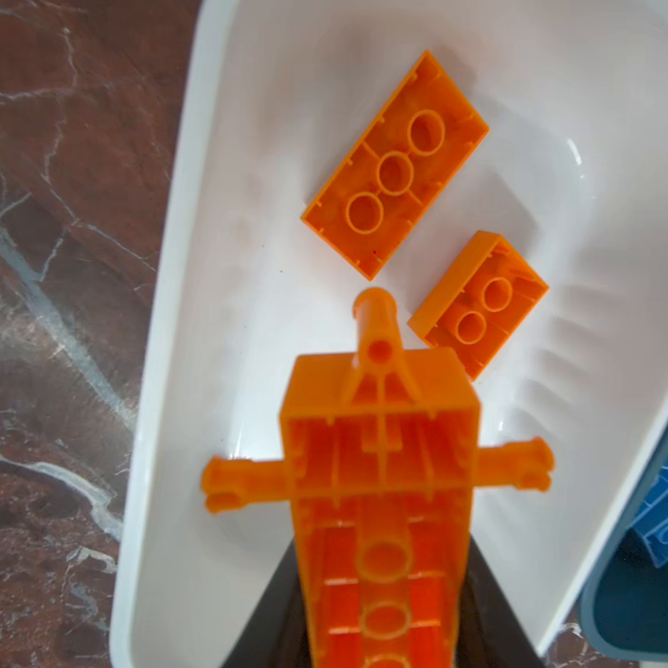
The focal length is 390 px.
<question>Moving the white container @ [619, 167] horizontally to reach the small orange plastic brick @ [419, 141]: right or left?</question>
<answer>left</answer>
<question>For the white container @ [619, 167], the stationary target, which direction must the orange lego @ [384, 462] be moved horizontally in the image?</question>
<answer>right</answer>
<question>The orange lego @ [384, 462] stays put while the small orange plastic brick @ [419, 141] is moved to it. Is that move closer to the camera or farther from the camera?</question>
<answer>closer</answer>
